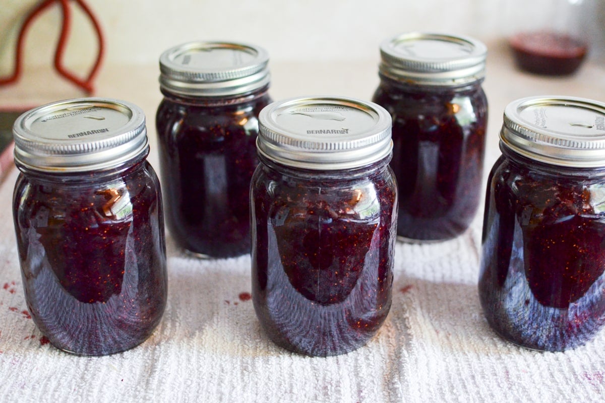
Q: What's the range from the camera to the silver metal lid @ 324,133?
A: Measured from the camera, the silver metal lid @ 324,133 is 55.4 cm away.
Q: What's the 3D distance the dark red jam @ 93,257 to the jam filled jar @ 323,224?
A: As the crow flies, the dark red jam @ 93,257 to the jam filled jar @ 323,224 is 12.5 cm.
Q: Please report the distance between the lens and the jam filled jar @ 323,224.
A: The camera sees the jam filled jar @ 323,224 at a depth of 55.1 cm.
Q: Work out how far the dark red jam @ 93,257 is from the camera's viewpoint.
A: The estimated depth of the dark red jam @ 93,257 from the camera is 56.1 cm.
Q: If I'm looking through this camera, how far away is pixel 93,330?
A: Relative to the camera, pixel 93,330 sits at a depth of 58.3 cm.
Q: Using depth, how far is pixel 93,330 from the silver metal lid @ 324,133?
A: The real-world distance between pixel 93,330 and the silver metal lid @ 324,133 is approximately 17.1 cm.
